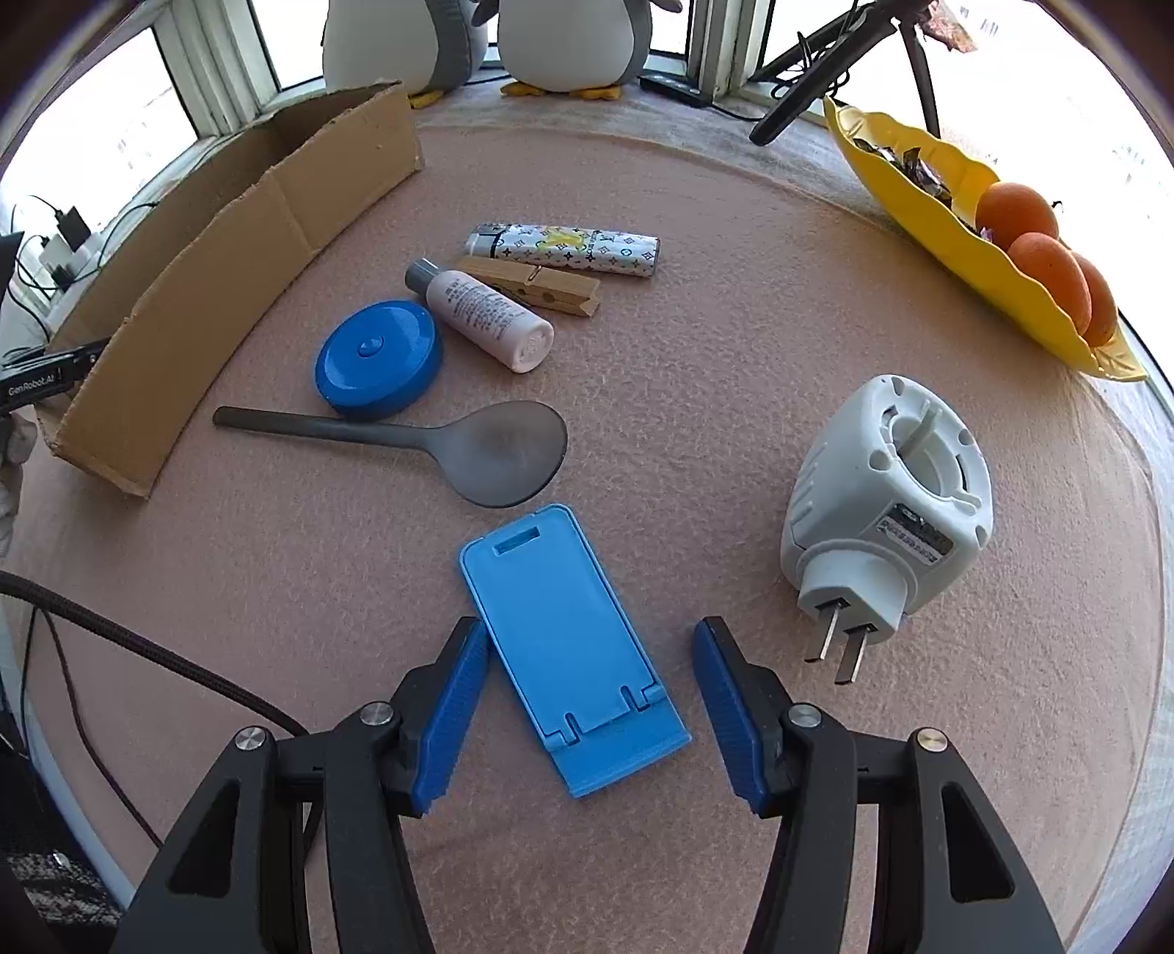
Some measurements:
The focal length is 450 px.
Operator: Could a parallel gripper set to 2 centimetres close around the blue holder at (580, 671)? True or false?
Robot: false
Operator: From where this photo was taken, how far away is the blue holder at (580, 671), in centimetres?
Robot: approximately 11.4 centimetres
